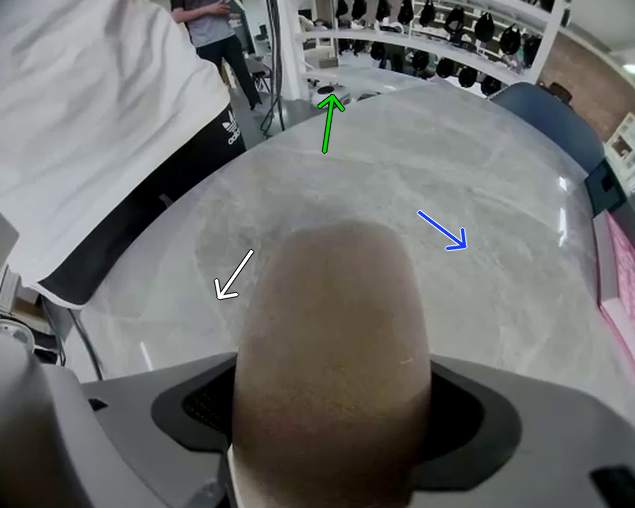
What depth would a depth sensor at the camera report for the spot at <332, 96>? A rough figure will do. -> roughly 128 cm
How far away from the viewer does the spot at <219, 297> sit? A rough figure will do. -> roughly 13 cm
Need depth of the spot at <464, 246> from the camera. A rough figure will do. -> roughly 12 cm
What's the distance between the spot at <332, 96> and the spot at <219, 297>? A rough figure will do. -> roughly 177 cm
